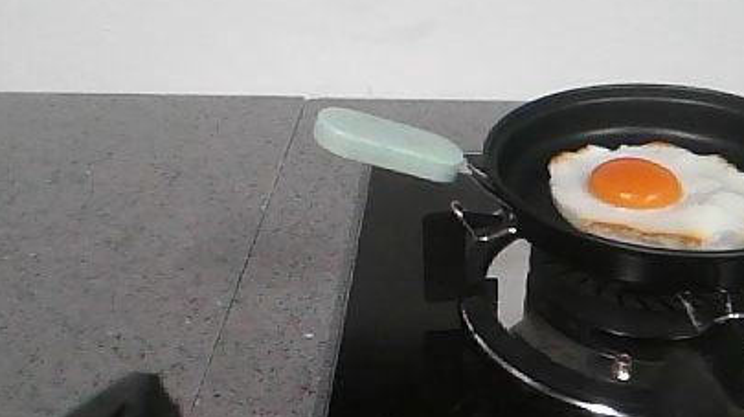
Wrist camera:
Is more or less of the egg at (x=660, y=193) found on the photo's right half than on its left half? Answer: more
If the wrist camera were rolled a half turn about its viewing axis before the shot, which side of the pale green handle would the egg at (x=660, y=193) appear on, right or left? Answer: left
